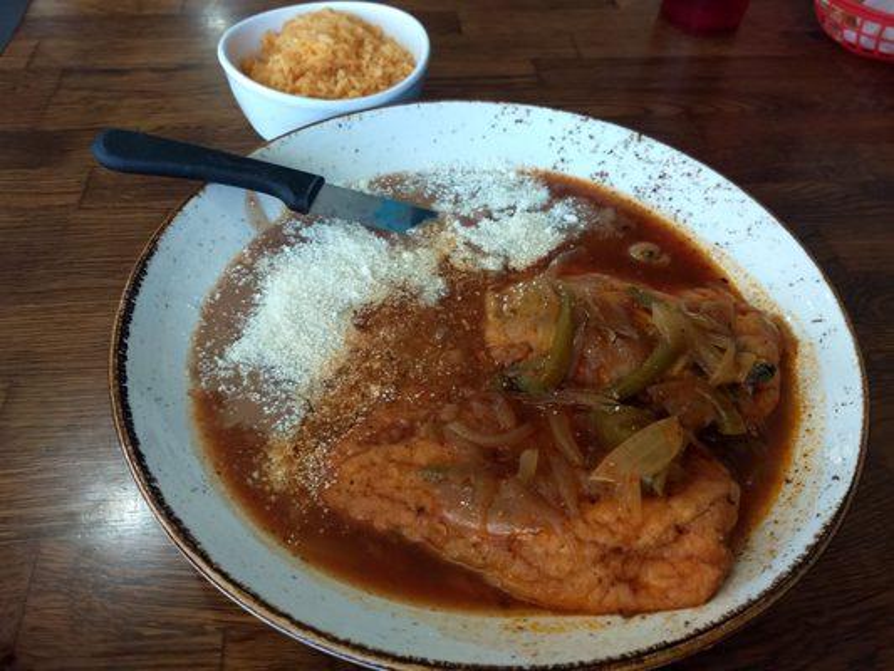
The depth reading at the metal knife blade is 51.3 cm.
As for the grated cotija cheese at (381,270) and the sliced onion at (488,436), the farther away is the grated cotija cheese.
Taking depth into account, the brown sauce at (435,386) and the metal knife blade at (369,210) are 10.3 cm apart.
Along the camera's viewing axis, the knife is 48.5 cm out.
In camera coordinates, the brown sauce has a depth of 45.4 cm.
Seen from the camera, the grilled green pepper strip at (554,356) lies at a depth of 44.1 cm.
